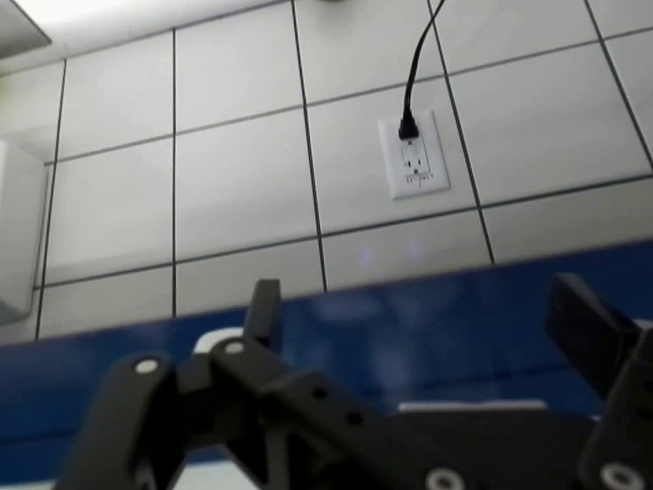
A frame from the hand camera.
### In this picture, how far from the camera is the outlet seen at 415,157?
About 650 millimetres

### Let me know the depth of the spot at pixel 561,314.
About 151 millimetres

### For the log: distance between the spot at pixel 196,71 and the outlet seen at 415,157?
About 380 millimetres

